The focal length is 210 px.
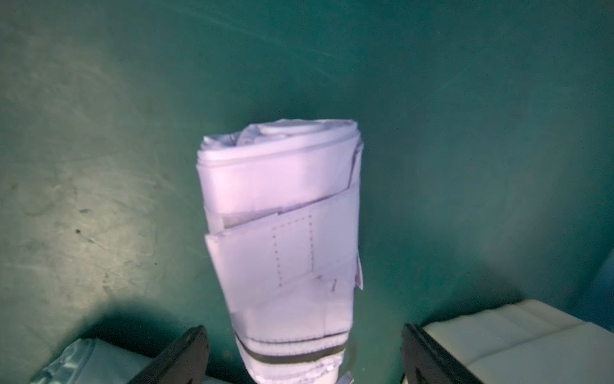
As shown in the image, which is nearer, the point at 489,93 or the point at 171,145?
the point at 171,145

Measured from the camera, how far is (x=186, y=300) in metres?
0.12

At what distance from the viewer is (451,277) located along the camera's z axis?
6.93 inches

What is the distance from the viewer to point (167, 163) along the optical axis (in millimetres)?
92

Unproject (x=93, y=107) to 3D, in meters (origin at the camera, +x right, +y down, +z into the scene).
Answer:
(-0.077, -0.034, 0.079)

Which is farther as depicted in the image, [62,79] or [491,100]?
[491,100]

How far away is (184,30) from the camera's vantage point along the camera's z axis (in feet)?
0.26

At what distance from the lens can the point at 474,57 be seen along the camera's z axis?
11.5cm

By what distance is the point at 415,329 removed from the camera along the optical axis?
0.09 m

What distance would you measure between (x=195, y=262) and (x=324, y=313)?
0.225 ft

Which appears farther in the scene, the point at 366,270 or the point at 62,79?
the point at 366,270

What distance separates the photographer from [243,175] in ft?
0.23

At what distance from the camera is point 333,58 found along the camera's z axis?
9.6 cm

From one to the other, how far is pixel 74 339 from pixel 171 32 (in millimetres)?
139

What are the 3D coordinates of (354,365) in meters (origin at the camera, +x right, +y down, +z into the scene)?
(0.043, 0.124, 0.179)

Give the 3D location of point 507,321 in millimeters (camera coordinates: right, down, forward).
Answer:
(174, 91, 182)

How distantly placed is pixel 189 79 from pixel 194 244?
68 millimetres

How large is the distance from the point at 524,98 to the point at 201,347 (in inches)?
8.59

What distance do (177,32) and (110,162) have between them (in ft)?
0.18

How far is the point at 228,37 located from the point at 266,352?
0.12m

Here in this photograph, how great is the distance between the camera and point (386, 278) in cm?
15.5

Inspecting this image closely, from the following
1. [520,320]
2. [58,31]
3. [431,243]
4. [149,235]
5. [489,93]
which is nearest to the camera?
[58,31]

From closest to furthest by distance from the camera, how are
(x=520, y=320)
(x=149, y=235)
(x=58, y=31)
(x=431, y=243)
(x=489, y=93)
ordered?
(x=58, y=31)
(x=149, y=235)
(x=489, y=93)
(x=431, y=243)
(x=520, y=320)
